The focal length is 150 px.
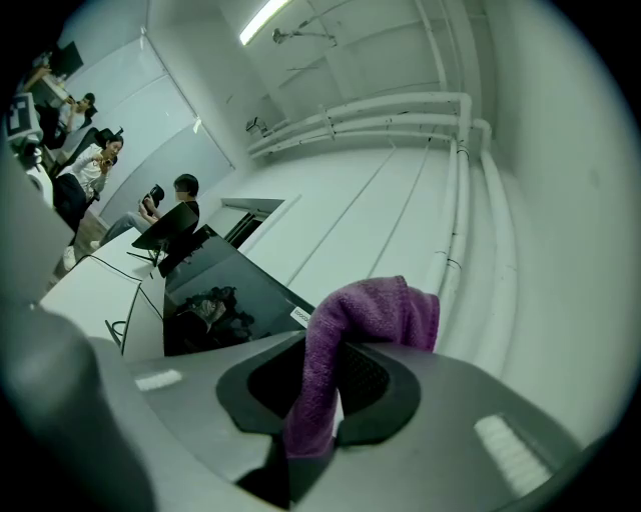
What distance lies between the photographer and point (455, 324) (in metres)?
0.334

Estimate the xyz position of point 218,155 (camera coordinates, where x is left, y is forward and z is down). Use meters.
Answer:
(1.945, 2.280, -1.938)

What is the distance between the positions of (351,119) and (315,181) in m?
0.902

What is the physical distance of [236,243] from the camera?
1705mm

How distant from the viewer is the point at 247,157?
270.4 cm

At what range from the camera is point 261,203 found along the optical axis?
1.562 metres

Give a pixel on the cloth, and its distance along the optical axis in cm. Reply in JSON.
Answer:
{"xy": [348, 308], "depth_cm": 9.0}

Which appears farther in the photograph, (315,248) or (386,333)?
(315,248)

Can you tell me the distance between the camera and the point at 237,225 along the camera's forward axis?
5.809 ft

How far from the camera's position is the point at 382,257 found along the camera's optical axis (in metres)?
0.583

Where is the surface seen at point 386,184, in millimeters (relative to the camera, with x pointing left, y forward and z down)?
(-422, 874, -459)

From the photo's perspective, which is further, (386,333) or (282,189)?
(282,189)

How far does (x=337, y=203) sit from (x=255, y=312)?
897mm

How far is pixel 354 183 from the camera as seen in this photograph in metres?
1.011

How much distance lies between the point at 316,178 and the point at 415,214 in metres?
0.966

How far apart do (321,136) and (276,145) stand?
0.953 metres

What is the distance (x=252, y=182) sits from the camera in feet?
7.401
